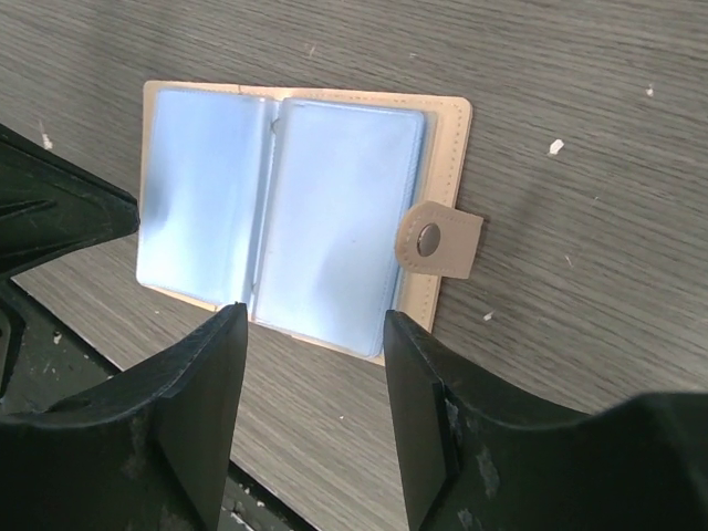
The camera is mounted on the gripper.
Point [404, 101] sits 18.0cm from the camera.
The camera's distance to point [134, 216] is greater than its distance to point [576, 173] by 4.3cm.
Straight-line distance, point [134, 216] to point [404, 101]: 12.4cm.
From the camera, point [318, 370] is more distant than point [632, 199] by 5.5cm.
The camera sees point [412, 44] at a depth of 17.8cm.
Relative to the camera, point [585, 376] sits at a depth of 16.6cm.
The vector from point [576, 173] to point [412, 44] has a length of 7.5cm.
